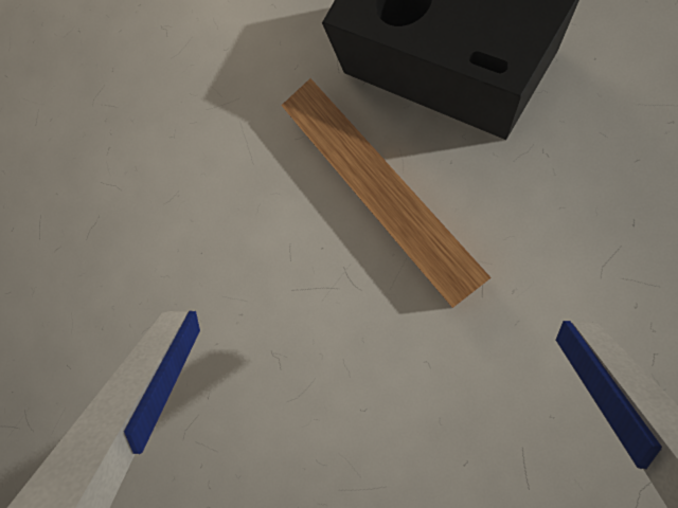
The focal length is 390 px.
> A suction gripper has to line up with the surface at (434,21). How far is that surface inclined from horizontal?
About 0°
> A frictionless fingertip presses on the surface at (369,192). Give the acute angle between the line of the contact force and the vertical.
About 0°
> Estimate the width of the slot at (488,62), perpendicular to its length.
About 0.5 cm
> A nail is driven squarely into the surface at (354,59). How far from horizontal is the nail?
About 0°
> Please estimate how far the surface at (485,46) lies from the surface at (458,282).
About 9.4 cm
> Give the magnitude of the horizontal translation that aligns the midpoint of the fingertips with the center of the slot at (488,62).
About 10.5 cm
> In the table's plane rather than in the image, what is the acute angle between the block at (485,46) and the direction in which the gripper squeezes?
About 30°
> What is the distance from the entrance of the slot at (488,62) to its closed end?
About 0.9 cm
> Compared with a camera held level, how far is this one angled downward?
About 73°
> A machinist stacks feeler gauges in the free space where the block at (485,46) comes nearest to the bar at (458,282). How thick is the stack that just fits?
About 1.6 cm
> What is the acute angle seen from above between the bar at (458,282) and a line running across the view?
About 52°
